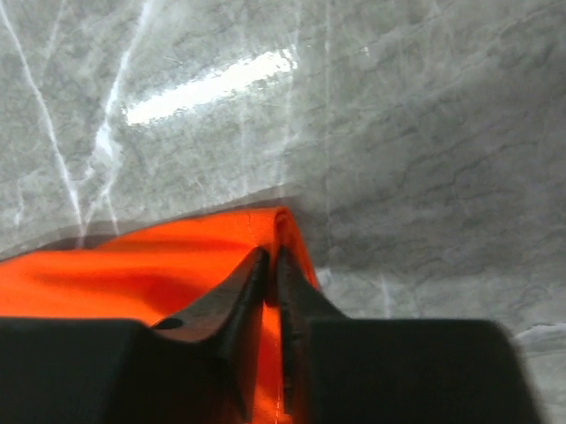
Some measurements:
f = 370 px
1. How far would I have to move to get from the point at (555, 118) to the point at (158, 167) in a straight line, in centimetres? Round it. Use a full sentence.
The estimated distance from the point at (158, 167) to the point at (555, 118) is 14 cm.
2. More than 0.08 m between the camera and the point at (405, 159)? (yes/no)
yes
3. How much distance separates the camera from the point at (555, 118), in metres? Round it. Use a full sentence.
Seen from the camera, the point at (555, 118) lies at a depth of 0.11 m.
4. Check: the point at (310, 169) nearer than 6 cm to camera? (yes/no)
no
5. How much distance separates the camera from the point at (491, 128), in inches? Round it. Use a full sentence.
Relative to the camera, the point at (491, 128) sits at a depth of 4 in.
